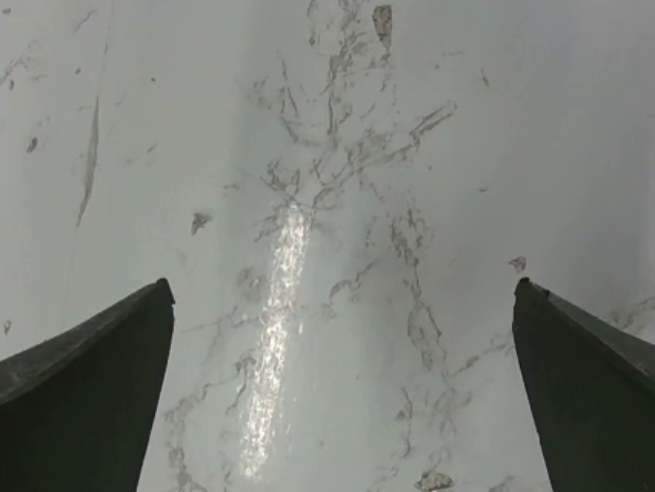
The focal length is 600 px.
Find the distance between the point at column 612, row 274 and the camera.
191 millimetres.
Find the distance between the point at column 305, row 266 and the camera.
221 millimetres.
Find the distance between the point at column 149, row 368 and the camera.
136 millimetres.
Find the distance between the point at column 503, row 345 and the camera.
202 millimetres.
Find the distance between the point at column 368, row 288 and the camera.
215 millimetres.
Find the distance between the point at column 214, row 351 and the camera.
234 millimetres.
